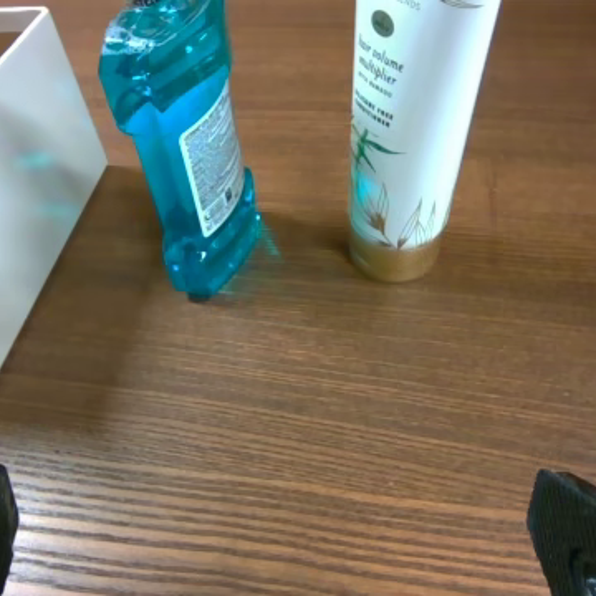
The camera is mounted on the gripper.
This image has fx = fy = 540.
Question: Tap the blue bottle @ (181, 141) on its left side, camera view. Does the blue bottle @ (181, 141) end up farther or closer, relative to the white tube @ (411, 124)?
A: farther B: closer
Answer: B

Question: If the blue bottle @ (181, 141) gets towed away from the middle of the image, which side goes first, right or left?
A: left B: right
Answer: A

